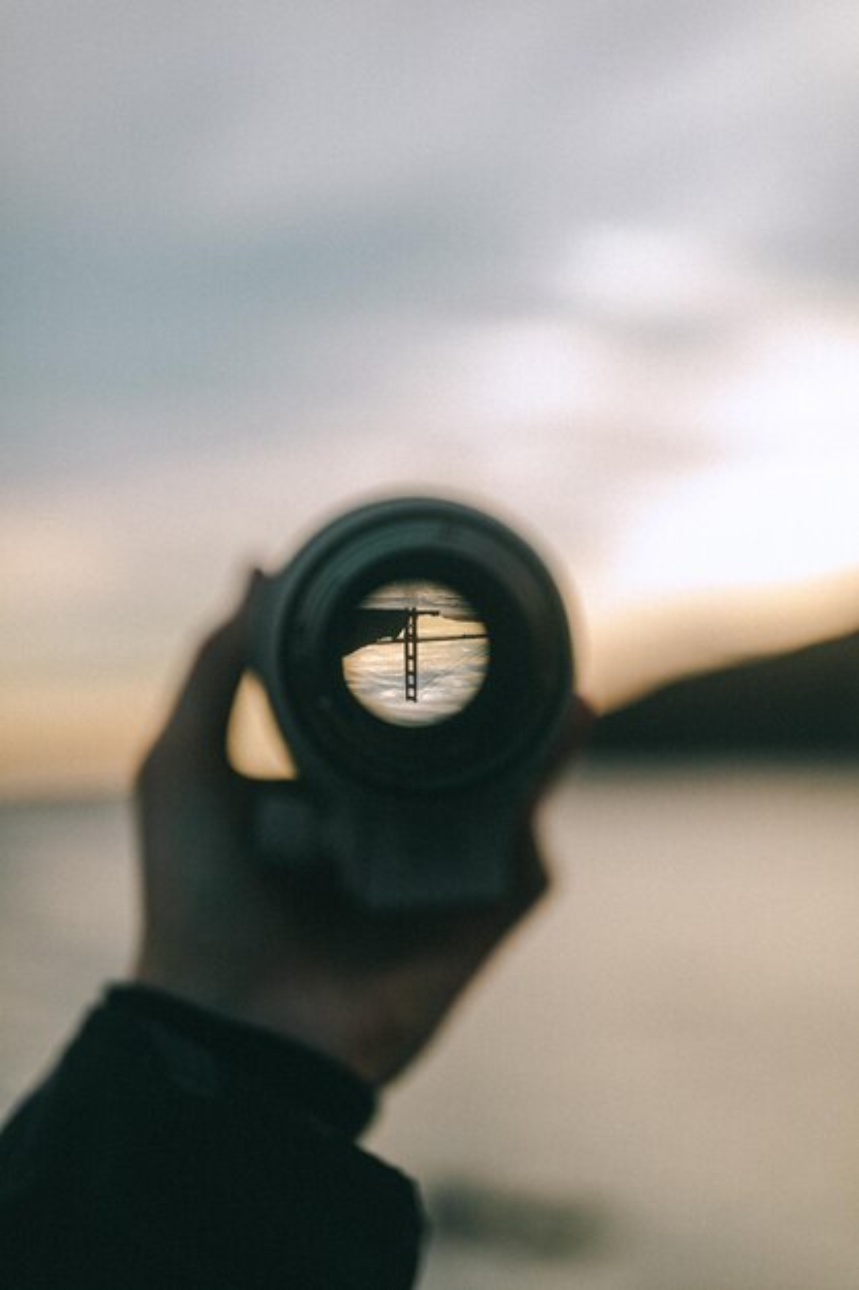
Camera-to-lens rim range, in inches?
It's 21.0 inches away.
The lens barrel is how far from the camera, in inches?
Around 21.7 inches.
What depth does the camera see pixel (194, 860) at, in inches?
Pixel (194, 860) sits about 19.6 inches away.
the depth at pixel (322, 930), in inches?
Its depth is about 19.7 inches.
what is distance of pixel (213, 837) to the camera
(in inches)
The camera is 19.7 inches from pixel (213, 837).
